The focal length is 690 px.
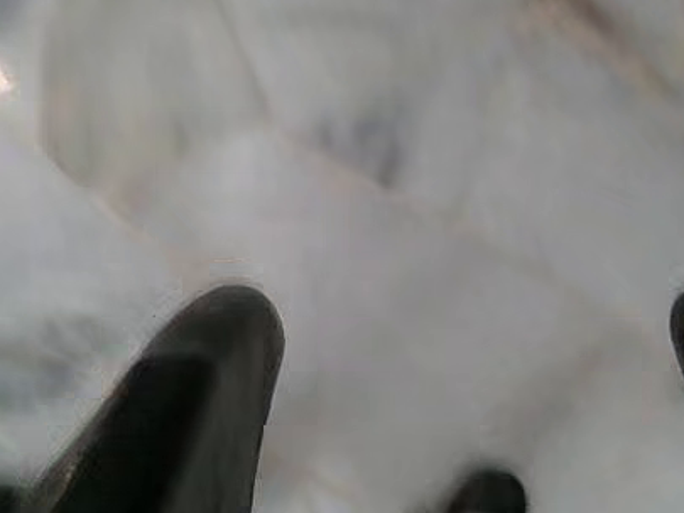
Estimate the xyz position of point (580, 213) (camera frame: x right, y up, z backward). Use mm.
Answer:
(230, 41, -644)

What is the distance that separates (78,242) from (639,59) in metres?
0.622

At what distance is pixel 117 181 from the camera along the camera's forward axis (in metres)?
0.762

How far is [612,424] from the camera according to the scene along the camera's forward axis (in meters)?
0.621

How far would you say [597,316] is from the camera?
632mm

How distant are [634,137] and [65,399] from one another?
26.03 inches

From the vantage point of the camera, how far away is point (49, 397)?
2.502 ft

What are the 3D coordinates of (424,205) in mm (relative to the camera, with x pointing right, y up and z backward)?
(83, 51, -676)

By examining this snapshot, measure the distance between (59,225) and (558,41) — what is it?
1.884 ft

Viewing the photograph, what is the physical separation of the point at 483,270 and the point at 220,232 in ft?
0.917

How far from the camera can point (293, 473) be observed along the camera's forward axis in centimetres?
68.4

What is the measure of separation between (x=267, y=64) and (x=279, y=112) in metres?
0.055

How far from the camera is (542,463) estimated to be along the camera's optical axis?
24.76 inches

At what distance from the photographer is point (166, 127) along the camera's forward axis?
0.754 metres

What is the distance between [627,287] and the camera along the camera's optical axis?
63.0 cm

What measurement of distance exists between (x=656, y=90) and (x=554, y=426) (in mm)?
339

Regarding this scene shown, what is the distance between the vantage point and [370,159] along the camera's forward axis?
69.4 cm

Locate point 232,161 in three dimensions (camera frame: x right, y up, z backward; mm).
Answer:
(-117, 101, -730)
